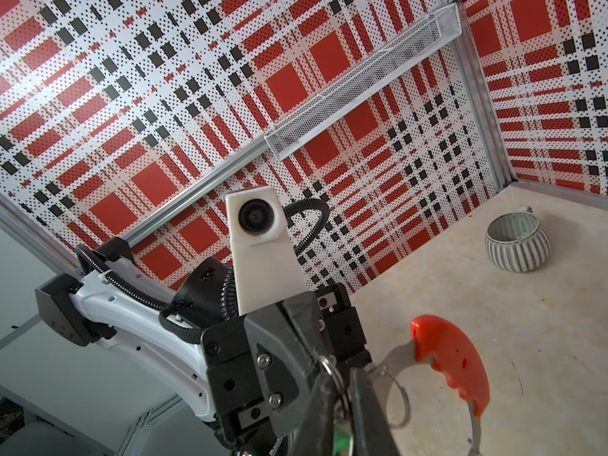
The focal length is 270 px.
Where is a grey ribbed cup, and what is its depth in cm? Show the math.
Location: (516, 244)
Edges: (508, 213), (527, 272)
Apparent size = √((527 − 508)² + (272 − 213)²) = 62 px
Real size ≈ 11.0 cm
Depth = focal length × real size ÷ apparent size = 270 × 11.0 ÷ 62 = 47.9 cm
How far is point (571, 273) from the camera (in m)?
0.45
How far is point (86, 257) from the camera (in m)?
0.34
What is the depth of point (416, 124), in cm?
70.1
